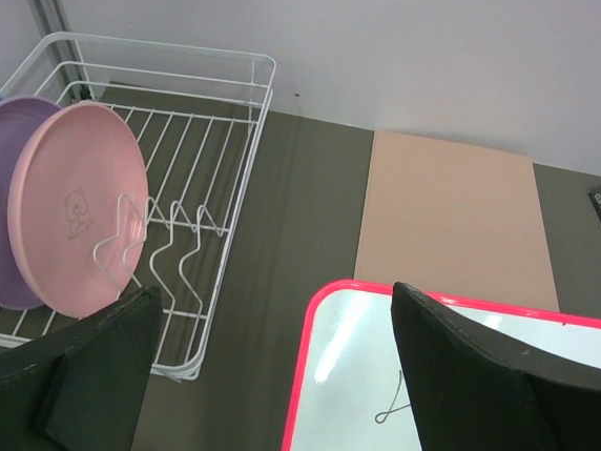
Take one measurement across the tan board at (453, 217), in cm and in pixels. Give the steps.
Real size ≈ 23.7 cm
Edges: (365, 204), (543, 232)
Size in pixels = √((543 - 365)² + (232 - 204)²) = 180 px
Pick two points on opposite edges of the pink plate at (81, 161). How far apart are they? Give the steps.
Real size ≈ 18.6 cm
Edges: (68, 314), (85, 103)
Size in pixels = √((85 - 68)² + (314 - 103)²) = 212 px
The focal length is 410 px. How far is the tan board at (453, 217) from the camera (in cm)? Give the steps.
Distance from the camera = focal length · real size / size in pixels = 410 · 23.7 / 180 = 54.0 cm
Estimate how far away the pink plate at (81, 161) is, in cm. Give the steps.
Distance from the camera = focal length · real size / size in pixels = 410 · 18.6 / 212 = 36.0 cm
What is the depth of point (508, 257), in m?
0.515
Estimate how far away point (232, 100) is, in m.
0.616
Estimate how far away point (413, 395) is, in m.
0.124
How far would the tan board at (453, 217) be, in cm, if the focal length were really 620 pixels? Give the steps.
Distance from the camera = focal length · real size / size in pixels = 620 · 23.7 / 180 = 81.6 cm
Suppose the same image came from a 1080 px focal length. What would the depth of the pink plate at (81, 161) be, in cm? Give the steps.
Distance from the camera = focal length · real size / size in pixels = 1080 · 18.6 / 212 = 94.8 cm
